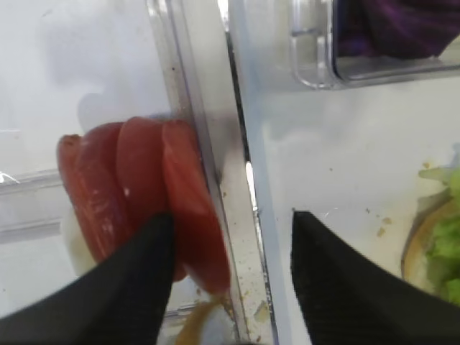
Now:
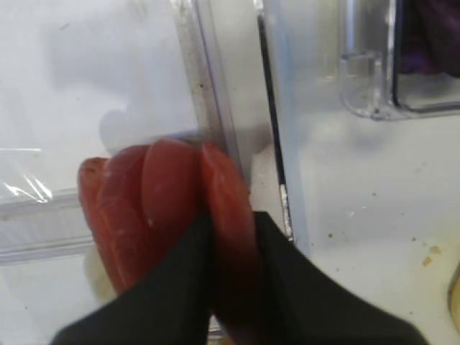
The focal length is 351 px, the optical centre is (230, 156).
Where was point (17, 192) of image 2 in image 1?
out of view
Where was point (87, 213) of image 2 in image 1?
[65, 178]
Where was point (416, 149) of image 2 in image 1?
[366, 128]
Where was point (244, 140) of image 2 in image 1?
[213, 121]
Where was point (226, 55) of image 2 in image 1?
[195, 41]
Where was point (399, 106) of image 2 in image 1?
[340, 77]
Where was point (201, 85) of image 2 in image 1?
[173, 69]
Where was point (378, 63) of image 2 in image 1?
[321, 40]
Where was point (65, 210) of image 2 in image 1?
[43, 190]
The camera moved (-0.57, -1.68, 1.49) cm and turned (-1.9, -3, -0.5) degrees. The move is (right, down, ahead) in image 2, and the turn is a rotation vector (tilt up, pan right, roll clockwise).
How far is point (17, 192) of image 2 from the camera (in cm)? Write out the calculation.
Match in image 1: out of view, so can't triangulate
Depth ≈ 18.5 cm
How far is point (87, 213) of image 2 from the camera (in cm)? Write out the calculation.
Match in image 1: (65, 178)
Lens distortion: small
Corrected for the turn = (65, 178) rotated by (1.9, 3, 0.5) degrees = (87, 165)
Shift in y = 165 − 213 = -48 px
Pixels from centre = 165 − 156 = 9 px
Depth = (focal length × move down − pixels from centre × move ahead) / shift = (351 × (-1.68) − 9 × 1.49) / (-48) = (-589.68 − 13.41) / (-48) = -603.09 / (-48) = 12.6 cm
